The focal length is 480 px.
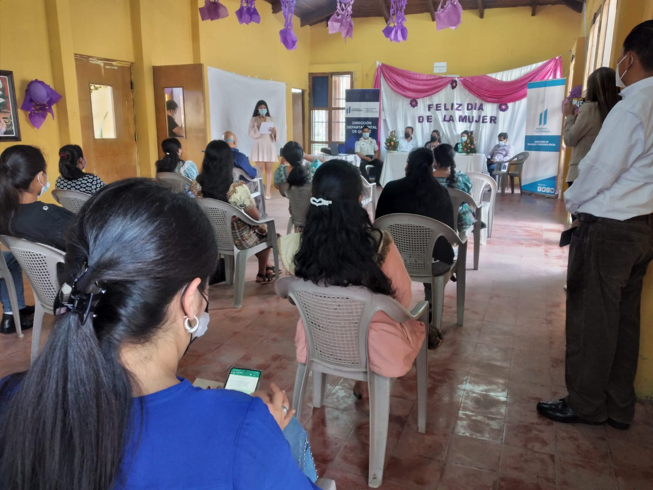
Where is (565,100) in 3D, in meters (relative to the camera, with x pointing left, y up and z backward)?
(-2.11, 1.28, -4.29)

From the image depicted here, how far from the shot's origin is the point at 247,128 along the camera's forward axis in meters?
8.30

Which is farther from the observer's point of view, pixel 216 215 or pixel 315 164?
pixel 315 164

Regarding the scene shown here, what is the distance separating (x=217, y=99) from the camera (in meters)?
7.39

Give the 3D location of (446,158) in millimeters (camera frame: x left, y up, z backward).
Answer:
(-867, 625, -3510)

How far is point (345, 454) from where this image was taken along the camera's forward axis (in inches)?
71.8

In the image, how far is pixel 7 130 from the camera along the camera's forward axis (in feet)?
15.5

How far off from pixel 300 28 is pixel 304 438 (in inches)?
417

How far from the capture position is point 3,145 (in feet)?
15.5

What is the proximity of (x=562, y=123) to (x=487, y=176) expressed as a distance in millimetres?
4282

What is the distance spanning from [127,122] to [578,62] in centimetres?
692

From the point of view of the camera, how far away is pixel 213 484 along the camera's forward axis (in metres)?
0.61

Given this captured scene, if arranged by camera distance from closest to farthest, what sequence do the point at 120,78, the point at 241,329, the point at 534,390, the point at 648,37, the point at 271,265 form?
the point at 648,37 → the point at 534,390 → the point at 241,329 → the point at 271,265 → the point at 120,78

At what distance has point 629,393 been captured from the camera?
196 cm

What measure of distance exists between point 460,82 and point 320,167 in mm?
8732

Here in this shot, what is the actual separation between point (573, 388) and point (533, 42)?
902cm

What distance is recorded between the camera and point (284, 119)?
371 inches

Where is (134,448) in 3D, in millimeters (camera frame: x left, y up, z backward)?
(243, -257, -613)

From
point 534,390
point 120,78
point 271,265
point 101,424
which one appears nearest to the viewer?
point 101,424

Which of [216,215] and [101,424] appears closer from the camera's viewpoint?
[101,424]

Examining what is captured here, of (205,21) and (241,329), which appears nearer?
(241,329)

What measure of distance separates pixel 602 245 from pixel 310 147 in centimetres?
963

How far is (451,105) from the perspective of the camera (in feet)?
31.8
